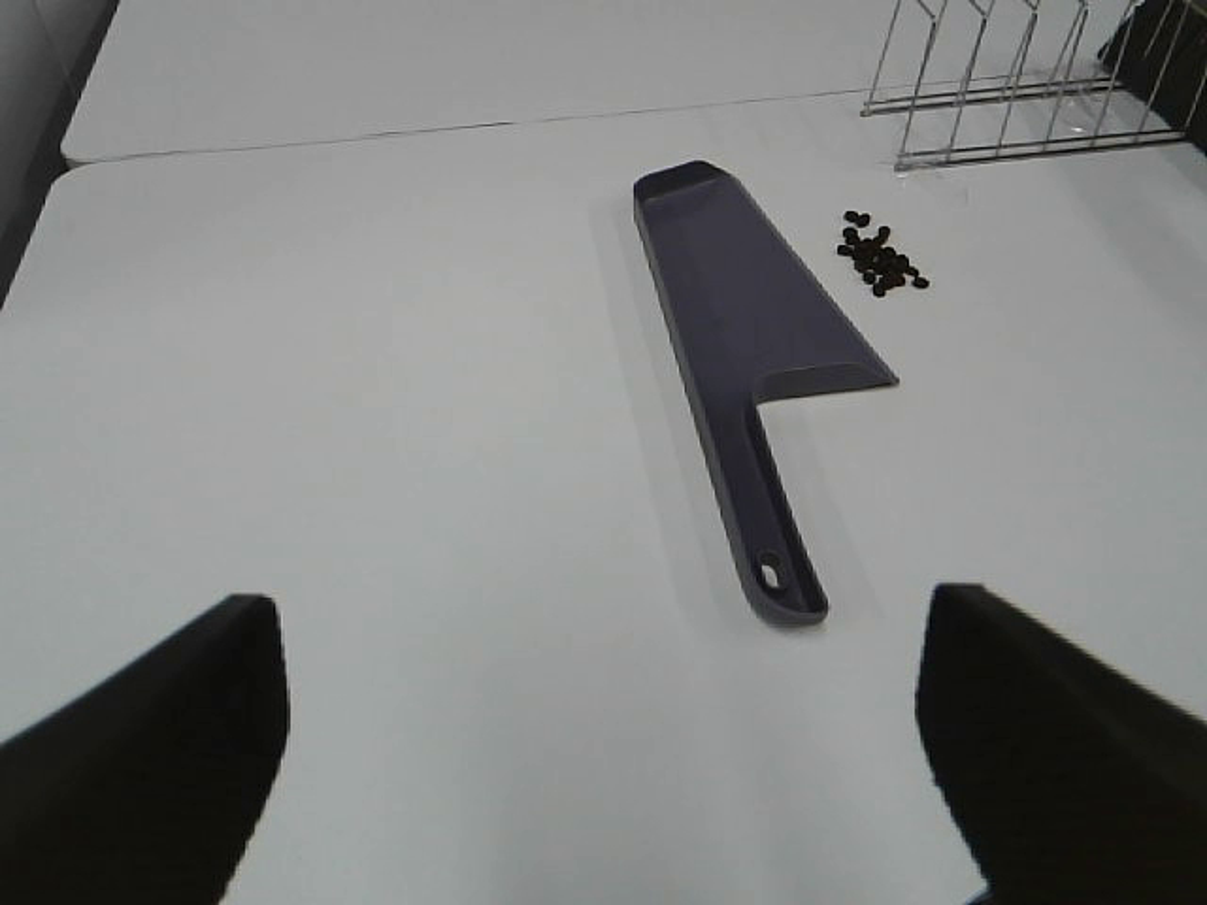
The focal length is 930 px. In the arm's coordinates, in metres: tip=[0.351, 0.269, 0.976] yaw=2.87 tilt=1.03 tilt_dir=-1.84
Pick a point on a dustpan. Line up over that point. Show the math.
Dustpan: at (755, 378)
Spot straight below the gripper: below the image
Error right in the image ~ 0.088 m
Error up in the image ~ 0.269 m
Image right, in the arm's axes = (cos(yaw), sin(yaw)) = (cos(2.87), sin(2.87)) = (-0.963, 0.268)
Image up, in the arm's axes = (-sin(yaw), cos(yaw)) = (-0.268, -0.963)
Move = error right * image right + error up * image up = 0.088 * (-0.963, 0.268) + 0.269 * (-0.268, -0.963) = (-0.157, -0.235) m
New position = tip + move = (0.351, 0.269) + (-0.157, -0.235) = (0.194, 0.034) m
Distance to move = sqrt((-0.157)**2 + (-0.235)**2) = 0.283 m
Lined up to begin with (within 0.02 m)? 0.283 >= 0.02, so no
